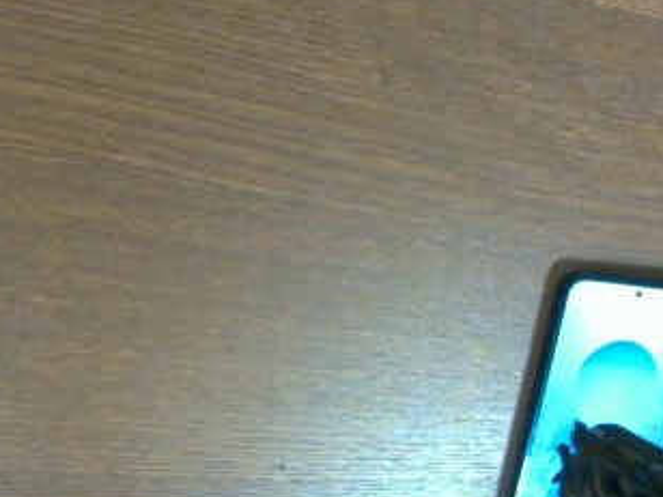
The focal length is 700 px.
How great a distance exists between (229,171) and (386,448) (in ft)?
0.481

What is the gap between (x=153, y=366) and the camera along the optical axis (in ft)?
0.932

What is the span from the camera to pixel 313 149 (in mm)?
284

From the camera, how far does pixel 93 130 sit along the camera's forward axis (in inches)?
10.06

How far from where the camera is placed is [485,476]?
0.346 meters

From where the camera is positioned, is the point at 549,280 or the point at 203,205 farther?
the point at 549,280

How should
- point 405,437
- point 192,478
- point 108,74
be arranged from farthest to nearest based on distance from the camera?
point 405,437 > point 192,478 > point 108,74

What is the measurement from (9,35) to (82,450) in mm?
167

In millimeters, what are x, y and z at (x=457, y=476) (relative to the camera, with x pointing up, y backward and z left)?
(-106, -342, -58)

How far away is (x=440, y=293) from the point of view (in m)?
0.317

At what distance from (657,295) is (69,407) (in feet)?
0.873

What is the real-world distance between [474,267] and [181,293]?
129 mm

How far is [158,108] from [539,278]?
0.187 metres

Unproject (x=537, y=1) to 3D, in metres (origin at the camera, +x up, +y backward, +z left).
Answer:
(0.105, -0.299, -0.086)

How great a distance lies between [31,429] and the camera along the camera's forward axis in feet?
0.900

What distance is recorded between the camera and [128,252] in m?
0.270

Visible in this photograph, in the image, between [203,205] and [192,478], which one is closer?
[203,205]

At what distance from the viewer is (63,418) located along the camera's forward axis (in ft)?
0.911

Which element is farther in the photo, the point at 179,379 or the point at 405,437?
the point at 405,437

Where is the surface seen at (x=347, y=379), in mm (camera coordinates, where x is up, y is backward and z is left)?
(-57, -312, -6)

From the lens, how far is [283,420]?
0.308m

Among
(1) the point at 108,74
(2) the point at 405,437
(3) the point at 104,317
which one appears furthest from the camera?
(2) the point at 405,437

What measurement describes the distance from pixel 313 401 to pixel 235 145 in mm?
117
